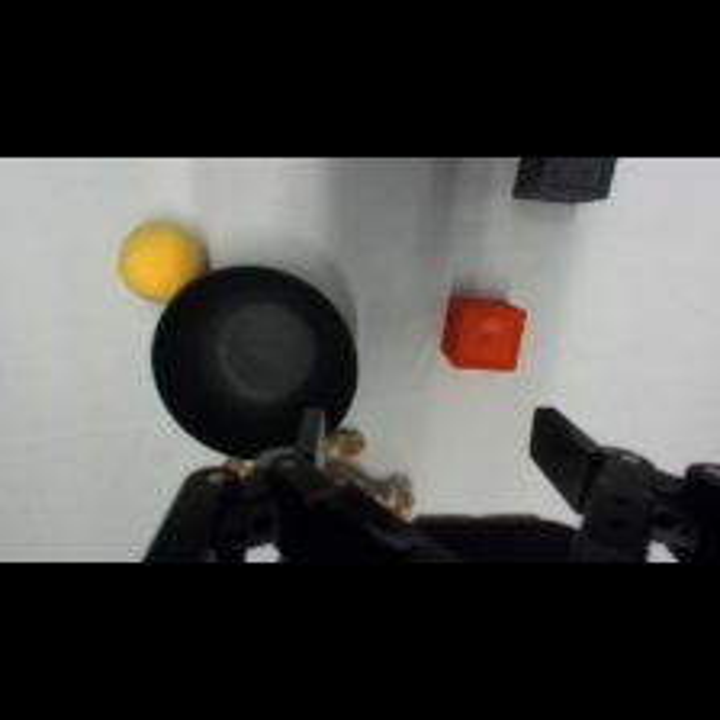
[request] If pixels are streamed from the bottom row upward, does the grey cube at column 564, row 178 arrive before the red cube at column 483, row 332?
[A] yes [B] no
[reply] B
[request] If the yellow ball were moved slightly rightward in the frame, would it get farther from the red cube at column 483, row 332 in the image?
[A] no [B] yes
[reply] A
[request] Would the left-right distance between the yellow ball and the grey cube at column 564, row 178 start shrinking if the yellow ball rolled toward the left of the picture?
[A] yes [B] no
[reply] B
